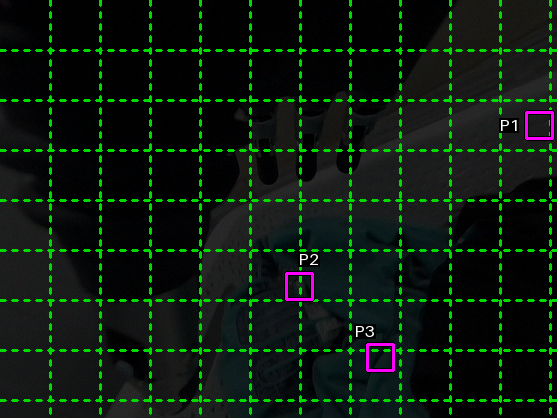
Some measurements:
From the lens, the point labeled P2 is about 0.276 m away.
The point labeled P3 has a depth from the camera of 0.211 m.
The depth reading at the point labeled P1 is 0.241 m.
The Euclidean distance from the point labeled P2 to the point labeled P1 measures 0.261 m.
